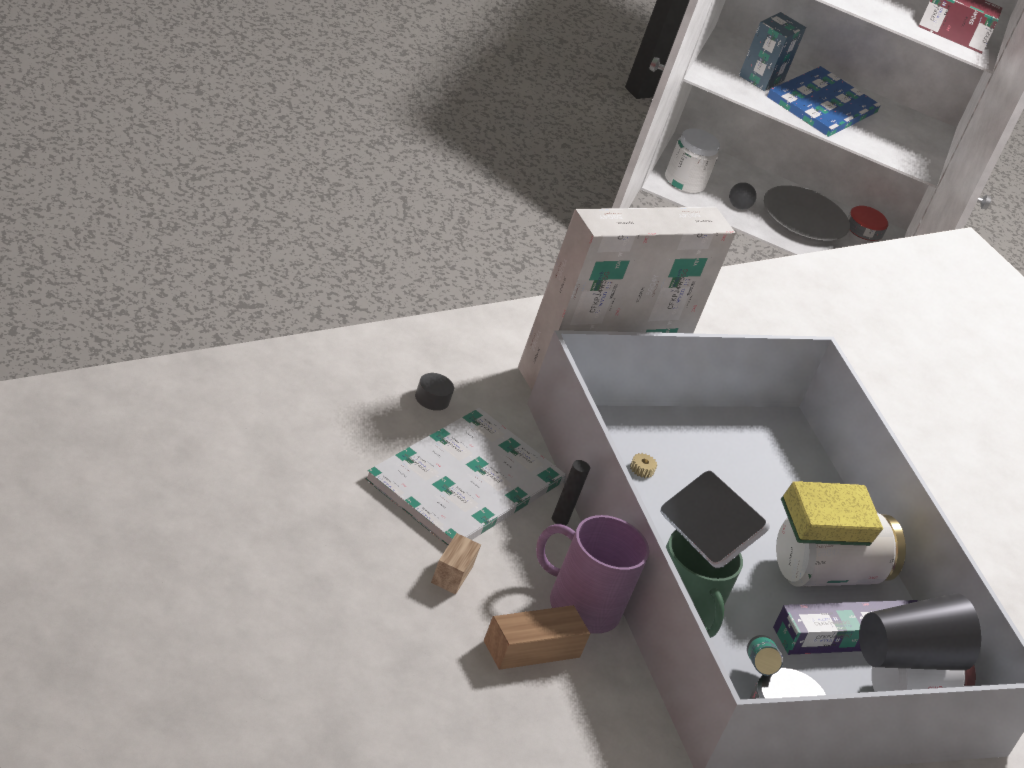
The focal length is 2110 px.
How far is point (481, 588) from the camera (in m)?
2.37
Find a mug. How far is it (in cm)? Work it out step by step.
Pixel: (596, 569)
Opposite edges: (567, 605), (607, 516)
Size in pixels = √((607 - 567)² + (605 - 516)²) = 98 px
Real size ≈ 11.0 cm
Depth = focal length × real size / size in pixels = 2110 × 11.0 / 98 = 236.8 cm
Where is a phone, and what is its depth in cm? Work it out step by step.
Pixel: (714, 518)
Opposite edges: (690, 543), (738, 494)
Size in pixels = √((738 - 690)² + (543 - 494)²) = 69 px
Real size ≈ 7.9 cm
Depth = focal length × real size / size in pixels = 2110 × 7.9 / 69 = 241.6 cm
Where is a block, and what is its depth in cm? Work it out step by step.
Pixel: (456, 563)
Opposite edges: (443, 588), (468, 538)
Size in pixels = √((468 - 443)² + (588 - 538)²) = 56 px
Real size ≈ 6.4 cm
Depth = focal length × real size / size in pixels = 2110 × 6.4 / 56 = 241.1 cm
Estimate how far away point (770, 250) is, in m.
4.30
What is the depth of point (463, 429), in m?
2.55
